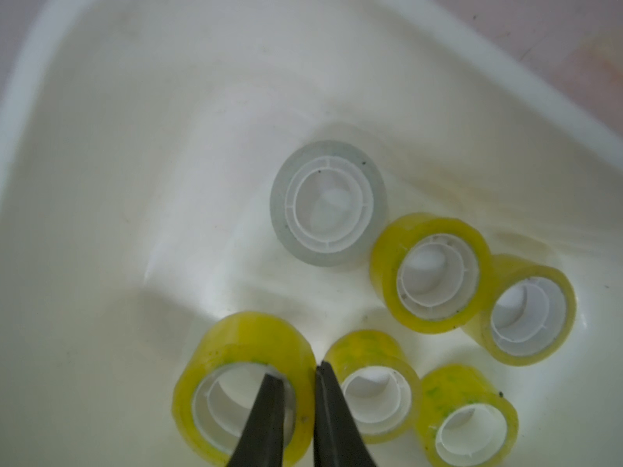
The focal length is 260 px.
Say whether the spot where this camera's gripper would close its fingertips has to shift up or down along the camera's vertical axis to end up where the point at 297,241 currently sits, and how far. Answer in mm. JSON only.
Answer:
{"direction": "up", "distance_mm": 46}

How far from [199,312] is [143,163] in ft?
0.24

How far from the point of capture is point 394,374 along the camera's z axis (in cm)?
13.4

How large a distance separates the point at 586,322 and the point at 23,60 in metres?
0.30

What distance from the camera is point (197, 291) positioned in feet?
0.43

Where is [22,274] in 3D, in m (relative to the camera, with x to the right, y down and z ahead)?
(-0.141, 0.019, 0.118)

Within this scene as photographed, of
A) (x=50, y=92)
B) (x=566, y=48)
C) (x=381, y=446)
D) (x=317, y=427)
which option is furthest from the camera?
(x=381, y=446)

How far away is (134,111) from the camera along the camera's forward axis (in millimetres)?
110

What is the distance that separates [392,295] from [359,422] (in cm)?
7.0

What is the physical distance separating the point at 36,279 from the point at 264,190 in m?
0.12

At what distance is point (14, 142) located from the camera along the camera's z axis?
0.11m

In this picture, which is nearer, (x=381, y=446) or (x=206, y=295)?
(x=206, y=295)

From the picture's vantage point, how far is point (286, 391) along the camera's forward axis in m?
0.08

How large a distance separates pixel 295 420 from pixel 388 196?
0.10 m

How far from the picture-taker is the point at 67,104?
0.351 ft

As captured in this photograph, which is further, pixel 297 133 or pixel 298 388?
pixel 297 133

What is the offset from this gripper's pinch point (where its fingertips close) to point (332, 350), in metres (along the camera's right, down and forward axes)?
(0.016, 0.008, 0.045)

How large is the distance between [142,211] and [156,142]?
0.101 ft

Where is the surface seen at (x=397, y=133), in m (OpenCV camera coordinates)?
(0.039, -0.044, 0.124)

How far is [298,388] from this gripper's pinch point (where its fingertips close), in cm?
1.5

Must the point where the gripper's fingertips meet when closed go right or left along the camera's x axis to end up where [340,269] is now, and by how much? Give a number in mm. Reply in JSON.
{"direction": "right", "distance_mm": 20}

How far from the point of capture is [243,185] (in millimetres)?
121

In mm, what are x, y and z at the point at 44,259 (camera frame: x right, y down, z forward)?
(-129, 12, 118)

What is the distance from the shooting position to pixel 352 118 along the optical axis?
120 millimetres

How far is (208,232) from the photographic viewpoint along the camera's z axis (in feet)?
0.41

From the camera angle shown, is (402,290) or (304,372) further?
(402,290)

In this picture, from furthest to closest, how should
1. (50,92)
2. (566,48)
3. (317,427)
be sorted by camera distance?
(566,48) > (50,92) > (317,427)
